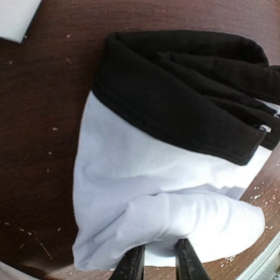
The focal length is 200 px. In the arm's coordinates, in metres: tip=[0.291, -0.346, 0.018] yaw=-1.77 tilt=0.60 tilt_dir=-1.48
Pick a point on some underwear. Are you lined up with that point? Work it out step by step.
Underwear: at (156, 175)
Going straight down, the gripper lands at: (157, 246)
Offset right in the image ≈ 0.001 m
Offset up in the image ≈ 0.041 m
Image right, in the arm's axes = (cos(yaw), sin(yaw)) = (cos(-1.77), sin(-1.77)) = (-0.198, -0.980)
Image up, in the arm's axes = (-sin(yaw), cos(yaw)) = (0.980, -0.198)
Move = offset right × image right + offset up × image up = 0.001 × (-0.198, -0.980) + 0.041 × (0.980, -0.198) = (0.040, -0.009) m
Target = tip + move = (0.291, -0.346) + (0.040, -0.009) = (0.331, -0.355) m
Length of the move = √(0.040² + (-0.009)²) = 0.041 m
Lined up (within 0.02 m)? 0.041 ≥ 0.02, so no
